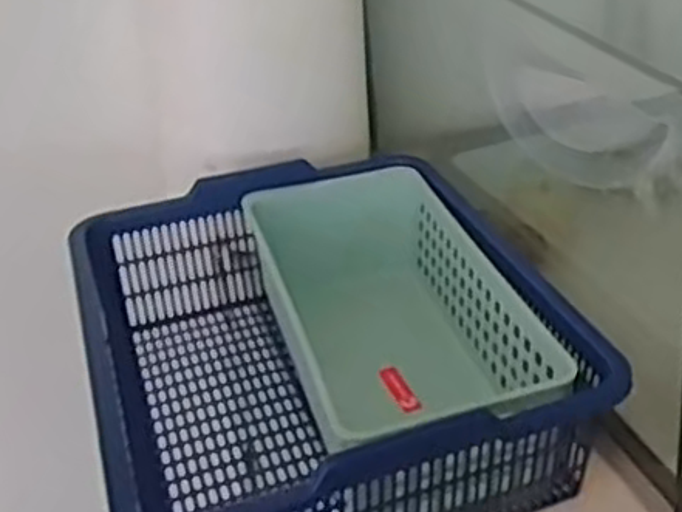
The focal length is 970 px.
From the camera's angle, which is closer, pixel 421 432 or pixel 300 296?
pixel 421 432

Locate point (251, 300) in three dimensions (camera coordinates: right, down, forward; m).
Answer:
(-0.065, 0.032, 0.763)

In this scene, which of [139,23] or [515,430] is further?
[139,23]

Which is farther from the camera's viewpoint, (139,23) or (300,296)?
(139,23)

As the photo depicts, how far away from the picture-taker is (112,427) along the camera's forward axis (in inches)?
21.03

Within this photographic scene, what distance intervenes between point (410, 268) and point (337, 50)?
21.4 cm

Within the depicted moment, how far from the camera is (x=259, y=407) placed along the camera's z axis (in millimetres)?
662

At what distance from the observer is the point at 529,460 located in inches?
20.76

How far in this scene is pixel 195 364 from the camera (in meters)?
0.707

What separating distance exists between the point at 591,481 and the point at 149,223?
36.4 cm

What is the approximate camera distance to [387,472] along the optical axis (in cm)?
49.1

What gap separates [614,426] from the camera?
23.22 inches

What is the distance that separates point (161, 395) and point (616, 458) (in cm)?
30.0

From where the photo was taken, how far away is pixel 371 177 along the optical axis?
2.443 feet

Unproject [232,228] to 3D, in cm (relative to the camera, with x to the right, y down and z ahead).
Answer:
(-7.8, -2.2, 74.4)

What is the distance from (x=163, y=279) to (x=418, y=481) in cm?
31.1

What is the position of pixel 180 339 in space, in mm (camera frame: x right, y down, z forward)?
(-114, 59, 739)

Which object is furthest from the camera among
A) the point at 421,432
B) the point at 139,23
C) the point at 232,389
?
the point at 139,23

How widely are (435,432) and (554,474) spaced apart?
0.098 metres

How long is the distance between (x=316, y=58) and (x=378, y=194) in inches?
6.51

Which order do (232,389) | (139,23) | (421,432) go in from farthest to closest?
(139,23) → (232,389) → (421,432)

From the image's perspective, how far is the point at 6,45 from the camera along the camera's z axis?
3.838ft

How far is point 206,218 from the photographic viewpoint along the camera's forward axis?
73.8cm
